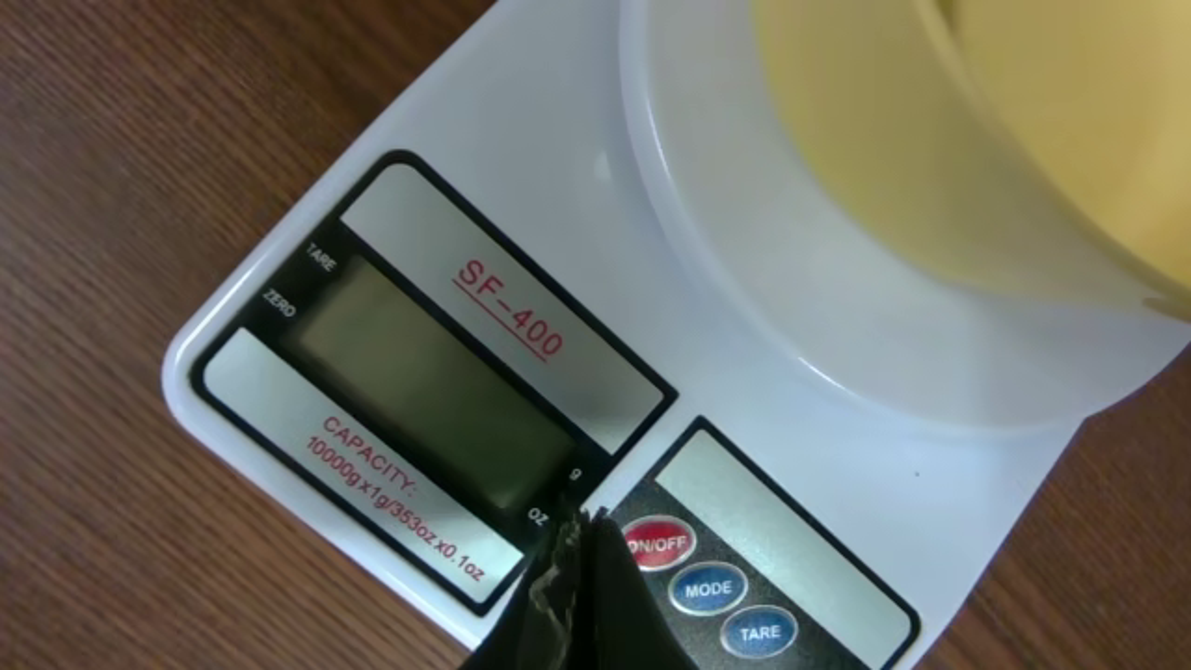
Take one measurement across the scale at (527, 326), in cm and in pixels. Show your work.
True span ≈ 15.2 cm
Edges: (364, 133), (965, 594)
Span in pixels = √((965 − 364)² + (594 − 133)²) = 757 px
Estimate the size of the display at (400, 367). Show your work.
True span ≈ 5.1 cm
Edges: (320, 297), (538, 486)
Span in pixels = √((538 − 320)² + (486 − 297)²) = 289 px
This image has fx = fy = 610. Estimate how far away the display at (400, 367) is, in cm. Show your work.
Distance = focal length × true span / span in pixels = 610 × 5.1 / 289 = 10.8 cm
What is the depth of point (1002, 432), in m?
0.117
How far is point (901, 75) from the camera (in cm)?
6.7
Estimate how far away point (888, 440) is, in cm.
12.3
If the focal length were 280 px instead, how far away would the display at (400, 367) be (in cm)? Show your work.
Distance = focal length × true span / span in pixels = 280 × 5.1 / 289 = 4.9 cm
